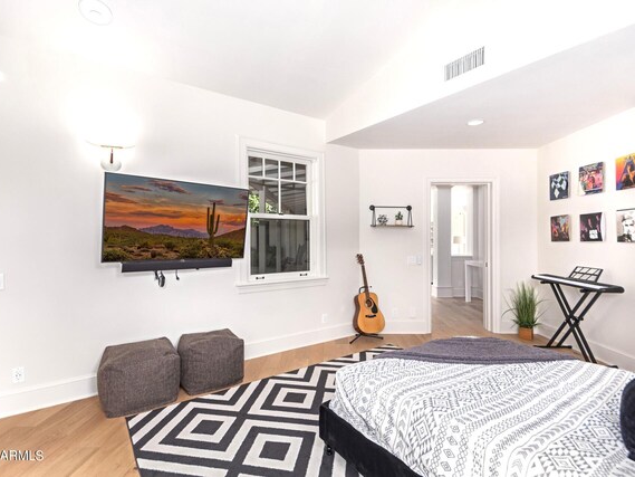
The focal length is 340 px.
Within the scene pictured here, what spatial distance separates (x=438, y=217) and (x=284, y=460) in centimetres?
608

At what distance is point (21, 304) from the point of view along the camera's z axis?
2.49 m

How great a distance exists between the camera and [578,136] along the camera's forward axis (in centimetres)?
367

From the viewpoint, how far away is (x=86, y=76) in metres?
2.72

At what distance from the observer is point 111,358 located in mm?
2503

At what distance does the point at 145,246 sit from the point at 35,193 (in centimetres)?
83

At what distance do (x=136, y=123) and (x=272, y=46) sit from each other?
135 cm

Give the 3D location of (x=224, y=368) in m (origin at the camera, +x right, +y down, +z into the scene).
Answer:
(-0.78, 1.09, 2.84)

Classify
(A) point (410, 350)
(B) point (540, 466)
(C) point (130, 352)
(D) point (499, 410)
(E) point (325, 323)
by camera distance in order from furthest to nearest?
(E) point (325, 323) > (C) point (130, 352) > (A) point (410, 350) > (D) point (499, 410) > (B) point (540, 466)

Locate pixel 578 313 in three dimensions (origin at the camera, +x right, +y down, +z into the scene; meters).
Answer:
(2.96, 0.85, 3.75)

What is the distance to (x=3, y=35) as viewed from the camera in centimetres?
243

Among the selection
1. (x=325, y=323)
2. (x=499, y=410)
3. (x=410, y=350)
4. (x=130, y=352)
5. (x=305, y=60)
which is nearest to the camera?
(x=499, y=410)

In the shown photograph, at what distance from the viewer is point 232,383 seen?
289 cm

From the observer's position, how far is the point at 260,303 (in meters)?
3.61

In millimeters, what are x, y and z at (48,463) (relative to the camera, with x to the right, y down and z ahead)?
(-1527, 1275, 1929)

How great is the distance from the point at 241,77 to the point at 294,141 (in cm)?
95

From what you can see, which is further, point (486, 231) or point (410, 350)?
point (486, 231)

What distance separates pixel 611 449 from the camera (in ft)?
3.63

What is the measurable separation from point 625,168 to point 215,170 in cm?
391

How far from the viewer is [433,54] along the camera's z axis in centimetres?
286

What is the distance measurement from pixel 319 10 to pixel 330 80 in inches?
35.2

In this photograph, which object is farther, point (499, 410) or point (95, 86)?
point (95, 86)
